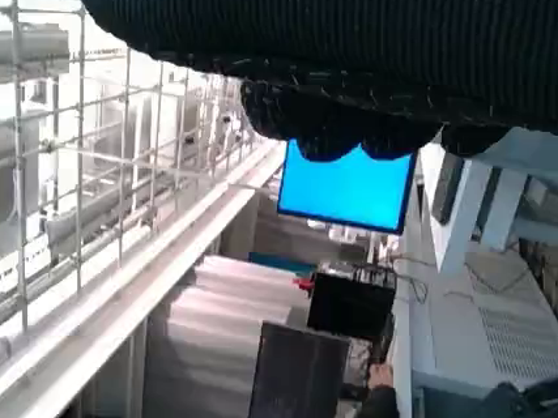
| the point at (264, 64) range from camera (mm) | 84 |
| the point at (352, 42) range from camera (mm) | 77 |
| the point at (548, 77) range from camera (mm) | 70 |
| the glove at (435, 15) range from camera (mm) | 72 |
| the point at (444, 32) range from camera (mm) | 72 |
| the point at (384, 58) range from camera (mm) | 76 |
